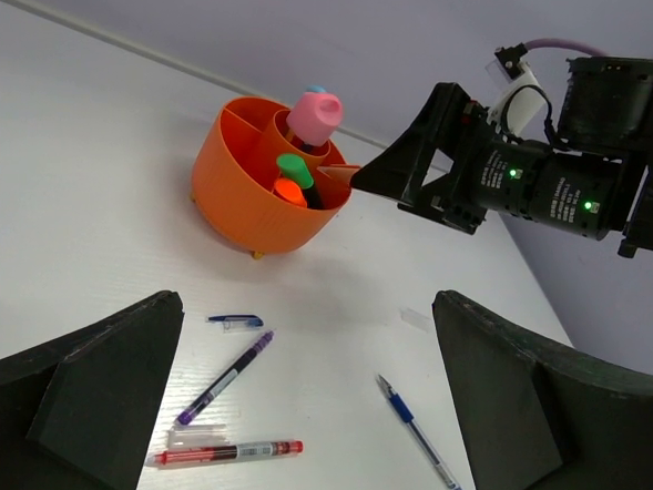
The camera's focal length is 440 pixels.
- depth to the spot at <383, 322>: 19.7in
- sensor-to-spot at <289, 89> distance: 26.5in
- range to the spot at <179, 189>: 17.5in
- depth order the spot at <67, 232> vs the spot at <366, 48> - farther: the spot at <366, 48>
